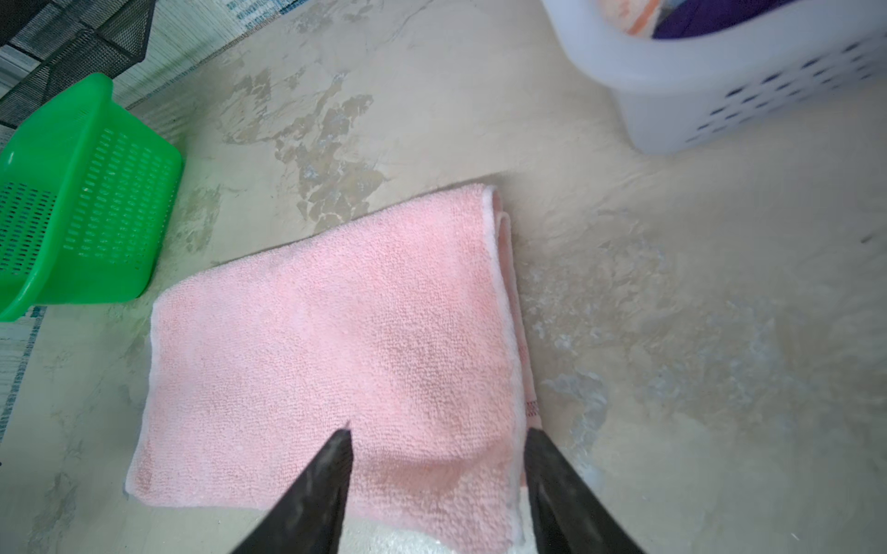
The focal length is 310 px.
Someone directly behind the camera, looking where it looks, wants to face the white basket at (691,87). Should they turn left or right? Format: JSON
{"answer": "right"}
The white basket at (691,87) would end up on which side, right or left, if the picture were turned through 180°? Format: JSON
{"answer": "left"}
